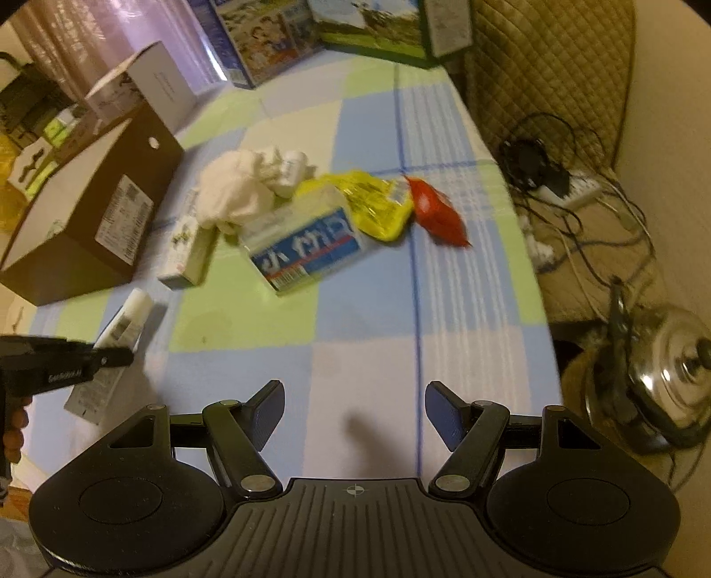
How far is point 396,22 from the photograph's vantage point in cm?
34.6

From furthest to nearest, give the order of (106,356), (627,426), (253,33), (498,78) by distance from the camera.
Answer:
(498,78) → (253,33) → (627,426) → (106,356)

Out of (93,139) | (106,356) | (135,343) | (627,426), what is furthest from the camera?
(93,139)

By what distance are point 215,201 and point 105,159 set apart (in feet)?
0.638

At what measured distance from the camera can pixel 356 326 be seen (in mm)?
242

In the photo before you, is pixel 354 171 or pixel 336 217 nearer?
pixel 336 217

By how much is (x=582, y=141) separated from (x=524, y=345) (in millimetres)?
697

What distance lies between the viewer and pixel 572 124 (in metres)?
0.551

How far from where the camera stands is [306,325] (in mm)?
253

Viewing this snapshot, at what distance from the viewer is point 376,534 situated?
0.045 m

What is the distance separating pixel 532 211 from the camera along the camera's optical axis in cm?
60.4

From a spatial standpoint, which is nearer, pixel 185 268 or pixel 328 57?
pixel 185 268

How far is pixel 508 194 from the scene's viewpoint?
0.872 ft

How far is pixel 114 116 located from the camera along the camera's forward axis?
432 millimetres

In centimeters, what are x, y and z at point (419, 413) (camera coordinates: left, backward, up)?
(-4.1, -20.1, -6.7)

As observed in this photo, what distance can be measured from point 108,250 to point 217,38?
1.395ft

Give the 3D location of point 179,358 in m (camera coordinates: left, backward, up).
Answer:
(0.159, -0.269, -0.045)

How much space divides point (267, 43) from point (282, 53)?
0.131 feet

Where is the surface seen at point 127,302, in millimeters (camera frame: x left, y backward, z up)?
(221, -269, 6)

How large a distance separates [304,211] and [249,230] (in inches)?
1.75

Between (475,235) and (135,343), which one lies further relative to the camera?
(135,343)

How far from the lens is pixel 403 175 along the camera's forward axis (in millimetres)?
302

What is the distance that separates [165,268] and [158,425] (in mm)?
272
